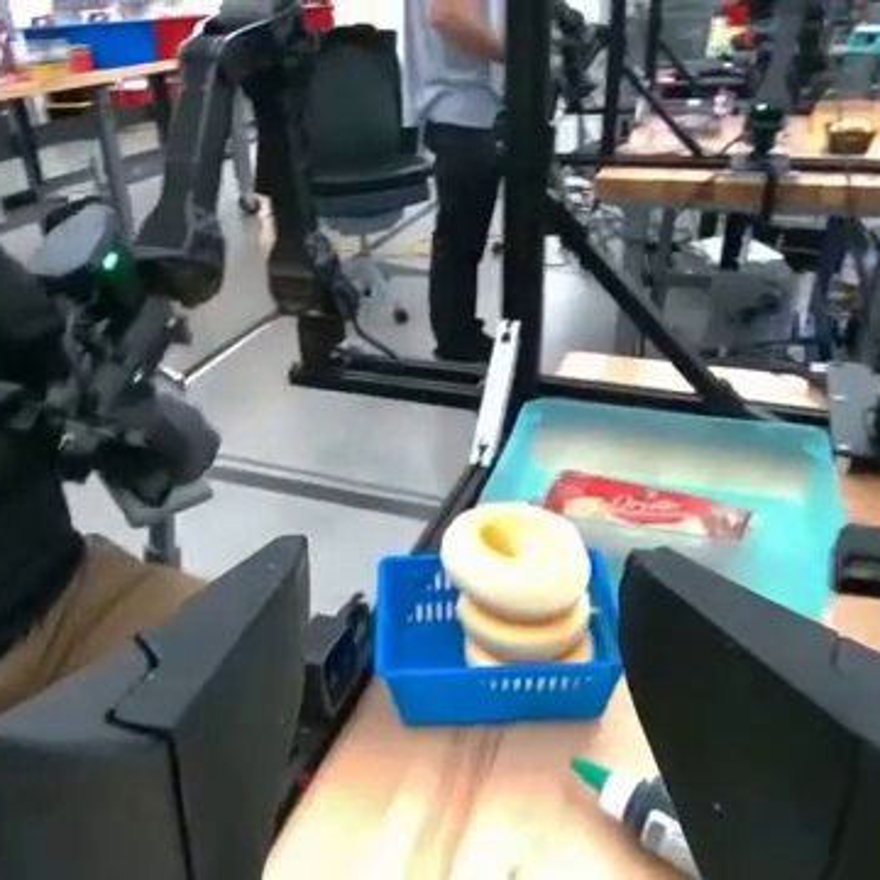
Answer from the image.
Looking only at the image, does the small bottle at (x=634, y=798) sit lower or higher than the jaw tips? Lower.
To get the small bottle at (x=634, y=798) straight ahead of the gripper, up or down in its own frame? Down.
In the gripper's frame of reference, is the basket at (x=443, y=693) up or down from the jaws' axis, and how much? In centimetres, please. Down 25.4 cm.
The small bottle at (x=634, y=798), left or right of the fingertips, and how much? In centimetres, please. Right 11.7 cm.
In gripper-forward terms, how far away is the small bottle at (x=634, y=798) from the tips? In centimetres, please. About 23.1 cm.
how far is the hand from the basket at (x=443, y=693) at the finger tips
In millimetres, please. About 390 mm.
